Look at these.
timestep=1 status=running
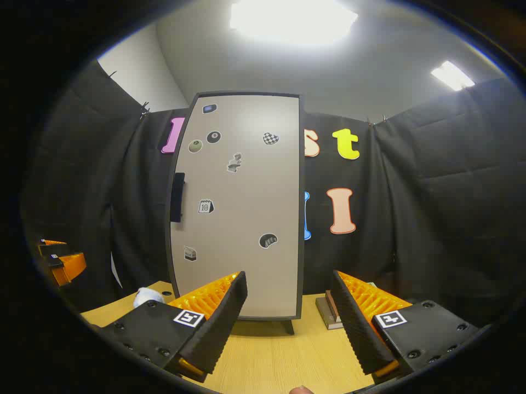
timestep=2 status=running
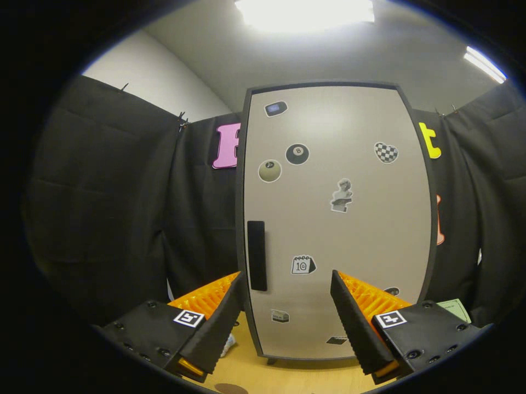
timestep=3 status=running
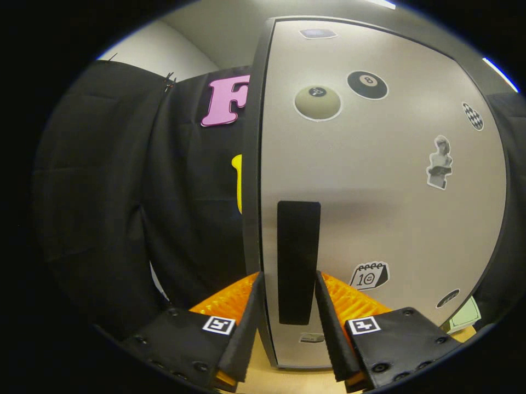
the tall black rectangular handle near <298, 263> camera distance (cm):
13.7
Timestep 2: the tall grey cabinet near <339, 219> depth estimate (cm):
26.5
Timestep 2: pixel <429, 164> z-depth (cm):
20.7
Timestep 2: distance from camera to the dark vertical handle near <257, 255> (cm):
26.9
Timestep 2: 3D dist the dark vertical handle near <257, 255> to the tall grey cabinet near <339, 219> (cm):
15.1
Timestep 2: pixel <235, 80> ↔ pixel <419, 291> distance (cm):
273.0
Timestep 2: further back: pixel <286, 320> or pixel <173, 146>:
pixel <173, 146>
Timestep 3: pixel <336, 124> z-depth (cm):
13.2
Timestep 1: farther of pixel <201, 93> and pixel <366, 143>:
pixel <366, 143>
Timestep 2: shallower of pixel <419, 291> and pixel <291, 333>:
pixel <419, 291>
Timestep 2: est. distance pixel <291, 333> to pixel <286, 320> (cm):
5.2
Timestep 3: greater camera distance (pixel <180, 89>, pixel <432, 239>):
pixel <180, 89>
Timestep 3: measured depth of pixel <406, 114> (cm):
11.3
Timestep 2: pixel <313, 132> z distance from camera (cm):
29.7
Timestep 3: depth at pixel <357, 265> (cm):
13.8
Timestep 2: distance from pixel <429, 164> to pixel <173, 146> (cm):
136.1
